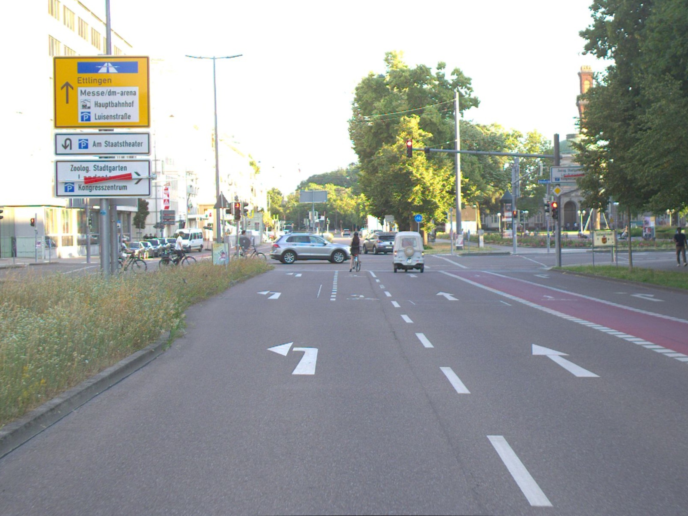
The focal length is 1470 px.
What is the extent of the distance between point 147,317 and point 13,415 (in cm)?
710

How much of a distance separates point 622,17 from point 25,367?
54.3 meters

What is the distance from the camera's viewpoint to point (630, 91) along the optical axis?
56.2 meters

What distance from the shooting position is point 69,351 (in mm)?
13846

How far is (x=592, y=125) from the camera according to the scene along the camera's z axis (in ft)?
185

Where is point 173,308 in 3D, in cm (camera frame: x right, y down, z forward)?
(-230, 67, 1991)

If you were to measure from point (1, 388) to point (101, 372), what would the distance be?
3.43m

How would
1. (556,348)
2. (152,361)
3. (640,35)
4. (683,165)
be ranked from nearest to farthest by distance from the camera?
(152,361), (556,348), (683,165), (640,35)

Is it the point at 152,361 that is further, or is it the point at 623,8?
the point at 623,8

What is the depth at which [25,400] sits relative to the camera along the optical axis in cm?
1126

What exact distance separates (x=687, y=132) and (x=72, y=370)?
3525 centimetres

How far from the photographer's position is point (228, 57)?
5913 cm

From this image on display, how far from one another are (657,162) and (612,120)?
2.47 metres

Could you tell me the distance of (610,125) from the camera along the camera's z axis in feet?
183

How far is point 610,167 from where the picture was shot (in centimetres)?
5609

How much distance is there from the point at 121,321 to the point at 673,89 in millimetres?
32325

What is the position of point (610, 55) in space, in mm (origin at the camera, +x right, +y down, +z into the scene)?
(11362, -8549, 62535)

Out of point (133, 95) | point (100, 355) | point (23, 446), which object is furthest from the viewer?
point (133, 95)

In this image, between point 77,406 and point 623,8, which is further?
point 623,8

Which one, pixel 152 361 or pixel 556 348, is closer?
pixel 152 361

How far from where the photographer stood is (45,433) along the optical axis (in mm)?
10947

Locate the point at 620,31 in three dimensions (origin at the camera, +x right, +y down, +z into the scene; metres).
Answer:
(10.95, -8.91, 58.13)

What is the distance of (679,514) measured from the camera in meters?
8.00
